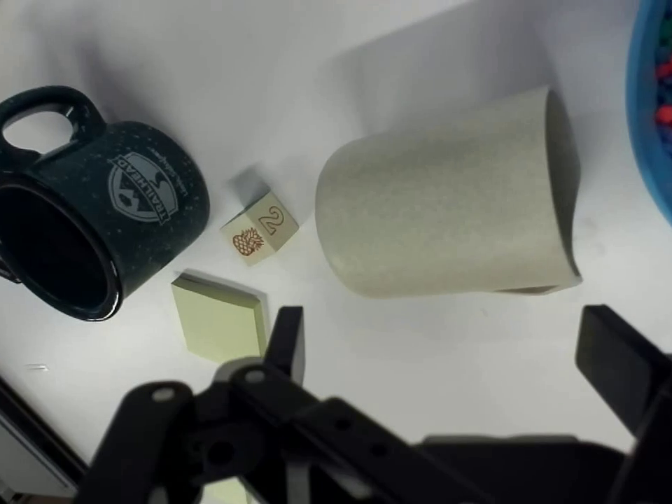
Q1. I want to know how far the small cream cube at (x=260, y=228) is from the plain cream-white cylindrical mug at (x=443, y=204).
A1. 14.2 cm.

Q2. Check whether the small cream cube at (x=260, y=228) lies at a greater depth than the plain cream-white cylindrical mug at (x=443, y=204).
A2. Yes.

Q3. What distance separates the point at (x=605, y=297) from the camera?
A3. 26.6 cm.

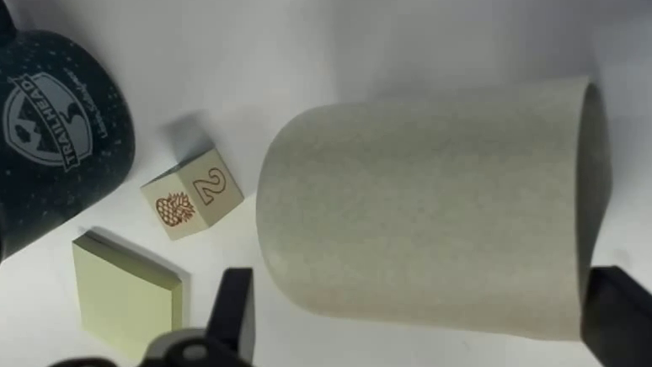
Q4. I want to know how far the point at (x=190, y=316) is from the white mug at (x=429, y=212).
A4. 24.5 cm.

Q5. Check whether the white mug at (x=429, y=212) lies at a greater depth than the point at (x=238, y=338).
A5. Yes.

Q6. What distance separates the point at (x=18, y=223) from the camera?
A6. 26.5 cm.

